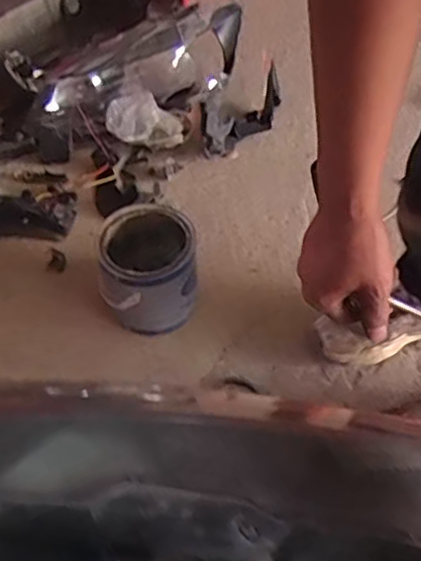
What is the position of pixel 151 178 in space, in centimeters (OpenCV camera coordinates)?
(-11.9, -20.1, 131.5)

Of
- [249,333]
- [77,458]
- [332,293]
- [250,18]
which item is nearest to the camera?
[77,458]

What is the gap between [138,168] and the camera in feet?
4.345

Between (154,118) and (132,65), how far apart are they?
11.3cm

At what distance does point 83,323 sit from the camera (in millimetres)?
1204

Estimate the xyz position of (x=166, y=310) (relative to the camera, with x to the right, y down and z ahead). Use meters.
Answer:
(-0.071, 0.050, 1.059)

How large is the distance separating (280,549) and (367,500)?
4.1cm

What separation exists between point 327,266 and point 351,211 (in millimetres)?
50

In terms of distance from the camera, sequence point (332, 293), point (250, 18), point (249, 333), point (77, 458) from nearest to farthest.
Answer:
point (77, 458) → point (332, 293) → point (249, 333) → point (250, 18)

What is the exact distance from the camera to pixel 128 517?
0.213m

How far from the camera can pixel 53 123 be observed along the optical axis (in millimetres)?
1363

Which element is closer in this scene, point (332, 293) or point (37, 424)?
point (37, 424)

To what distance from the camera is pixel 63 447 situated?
22.8 centimetres

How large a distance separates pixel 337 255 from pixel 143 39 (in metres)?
0.970

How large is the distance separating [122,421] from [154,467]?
0.025m

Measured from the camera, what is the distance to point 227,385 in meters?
1.061

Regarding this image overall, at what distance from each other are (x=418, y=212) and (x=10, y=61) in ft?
3.326

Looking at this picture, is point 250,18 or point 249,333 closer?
point 249,333

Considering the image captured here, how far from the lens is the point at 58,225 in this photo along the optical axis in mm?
1229

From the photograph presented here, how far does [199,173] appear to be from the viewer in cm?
131.8

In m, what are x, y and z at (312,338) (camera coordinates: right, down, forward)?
(0.170, 0.099, 1.094)

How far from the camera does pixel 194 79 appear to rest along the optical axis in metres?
1.477
